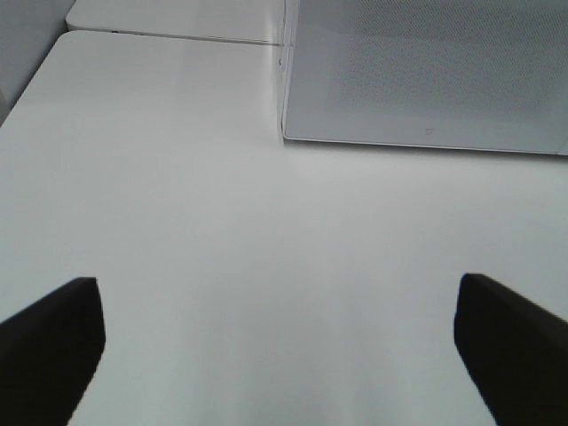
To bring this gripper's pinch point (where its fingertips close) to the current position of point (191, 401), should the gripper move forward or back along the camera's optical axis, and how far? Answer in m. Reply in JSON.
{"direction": "forward", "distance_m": 0.216}

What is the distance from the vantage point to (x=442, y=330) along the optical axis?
388mm

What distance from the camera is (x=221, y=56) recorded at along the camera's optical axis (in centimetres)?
65.8

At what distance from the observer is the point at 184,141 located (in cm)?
53.0

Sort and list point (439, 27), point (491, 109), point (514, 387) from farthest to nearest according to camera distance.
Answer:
point (491, 109)
point (439, 27)
point (514, 387)

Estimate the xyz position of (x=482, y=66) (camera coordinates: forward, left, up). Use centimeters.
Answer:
(44.6, -20.2, 12.9)

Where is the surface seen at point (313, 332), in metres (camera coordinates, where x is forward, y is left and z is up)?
(0.381, -0.027, -0.120)

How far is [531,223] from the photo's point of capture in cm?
48.0

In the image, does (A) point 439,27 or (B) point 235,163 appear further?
(B) point 235,163

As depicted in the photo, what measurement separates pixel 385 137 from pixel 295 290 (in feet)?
0.725

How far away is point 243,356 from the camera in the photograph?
1.191 ft

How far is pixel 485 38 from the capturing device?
0.424 m

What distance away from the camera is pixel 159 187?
1.570ft

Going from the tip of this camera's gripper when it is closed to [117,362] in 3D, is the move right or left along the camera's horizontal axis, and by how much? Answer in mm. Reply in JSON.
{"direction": "left", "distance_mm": 131}

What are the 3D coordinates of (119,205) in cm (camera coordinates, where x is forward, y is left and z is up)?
(45.9, 17.0, -1.2)

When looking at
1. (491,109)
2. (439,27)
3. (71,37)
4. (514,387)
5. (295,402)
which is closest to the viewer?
(514,387)

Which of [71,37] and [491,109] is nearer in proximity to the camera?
[491,109]

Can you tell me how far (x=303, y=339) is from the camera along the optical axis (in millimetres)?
376

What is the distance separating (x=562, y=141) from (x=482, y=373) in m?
0.506

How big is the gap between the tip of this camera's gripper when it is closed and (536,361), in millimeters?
60

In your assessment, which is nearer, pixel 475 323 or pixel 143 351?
pixel 475 323

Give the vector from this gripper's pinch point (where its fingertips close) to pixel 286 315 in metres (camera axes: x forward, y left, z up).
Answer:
(0.269, -0.004, -0.077)

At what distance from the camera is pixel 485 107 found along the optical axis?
484 mm

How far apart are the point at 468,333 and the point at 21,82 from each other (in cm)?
62.8

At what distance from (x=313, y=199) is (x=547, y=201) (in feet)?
0.873

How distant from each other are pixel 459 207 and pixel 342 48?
21.6cm

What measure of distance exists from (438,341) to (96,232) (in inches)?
13.20
